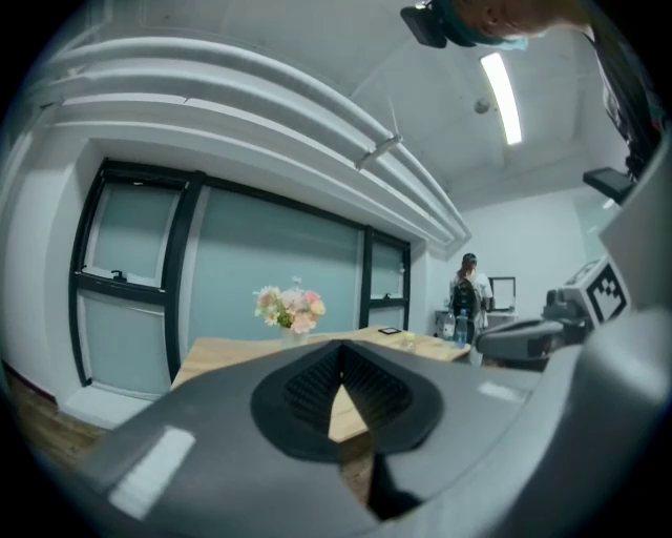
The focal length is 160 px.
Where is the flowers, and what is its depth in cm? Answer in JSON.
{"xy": [289, 306], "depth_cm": 36.0}
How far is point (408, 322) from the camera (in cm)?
216.2
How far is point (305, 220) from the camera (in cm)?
145.0
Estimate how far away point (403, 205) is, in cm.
168.4
